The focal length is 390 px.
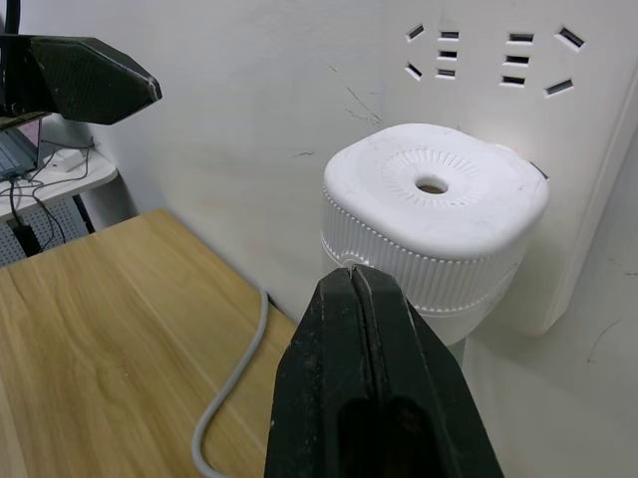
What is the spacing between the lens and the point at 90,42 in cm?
13.4

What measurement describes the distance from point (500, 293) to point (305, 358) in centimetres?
7.8

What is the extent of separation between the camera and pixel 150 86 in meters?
0.130

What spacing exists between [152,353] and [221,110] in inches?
9.35

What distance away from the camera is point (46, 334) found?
15.59 inches

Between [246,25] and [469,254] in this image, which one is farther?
[246,25]

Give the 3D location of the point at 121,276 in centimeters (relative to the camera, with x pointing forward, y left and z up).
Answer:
(46.7, 24.0, -4.2)

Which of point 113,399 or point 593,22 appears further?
point 113,399

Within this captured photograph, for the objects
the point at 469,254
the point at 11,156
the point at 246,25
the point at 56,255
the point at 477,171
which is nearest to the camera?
the point at 469,254

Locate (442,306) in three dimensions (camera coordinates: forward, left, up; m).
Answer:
(0.103, -0.032, -0.017)

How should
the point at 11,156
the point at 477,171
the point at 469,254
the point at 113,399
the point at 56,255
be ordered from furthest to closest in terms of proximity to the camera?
the point at 11,156, the point at 56,255, the point at 113,399, the point at 477,171, the point at 469,254

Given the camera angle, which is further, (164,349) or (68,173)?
(68,173)

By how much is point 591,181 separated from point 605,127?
1.8 cm

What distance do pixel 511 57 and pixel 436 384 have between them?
0.389 feet

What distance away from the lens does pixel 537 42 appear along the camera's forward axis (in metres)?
0.122

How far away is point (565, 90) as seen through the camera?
0.123 meters

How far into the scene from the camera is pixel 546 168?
0.451 feet

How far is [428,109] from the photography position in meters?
0.158

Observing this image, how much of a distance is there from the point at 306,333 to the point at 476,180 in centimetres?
7.0

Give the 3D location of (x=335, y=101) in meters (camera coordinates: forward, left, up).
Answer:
(0.233, -0.009, 0.084)

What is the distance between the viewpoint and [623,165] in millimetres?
123

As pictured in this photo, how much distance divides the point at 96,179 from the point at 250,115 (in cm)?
59.3

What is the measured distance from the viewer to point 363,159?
116 millimetres
